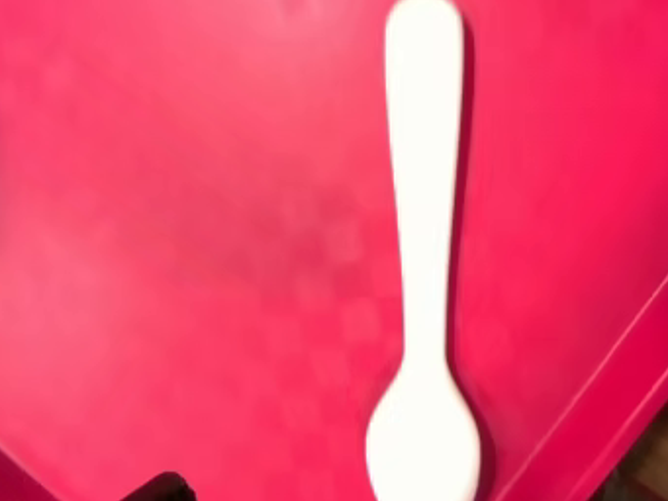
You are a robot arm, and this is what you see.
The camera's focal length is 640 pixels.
Euclidean the white plastic spoon seen at 426,294–pixel 375,451:
0.049 m.
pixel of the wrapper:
Not in frame.
